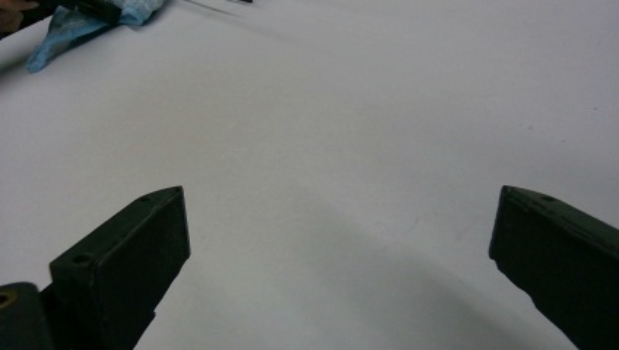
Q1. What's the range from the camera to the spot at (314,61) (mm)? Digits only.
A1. 243

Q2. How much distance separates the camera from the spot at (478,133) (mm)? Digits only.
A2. 167

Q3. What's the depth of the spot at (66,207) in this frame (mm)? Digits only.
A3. 206

